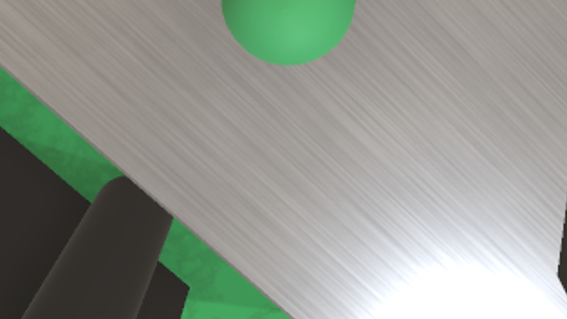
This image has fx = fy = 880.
* **point x=524, y=236 z distance from camera:** 31.0cm.
* **point x=62, y=125 z distance from camera:** 96.8cm.
* **point x=331, y=94 z distance from camera:** 29.4cm.
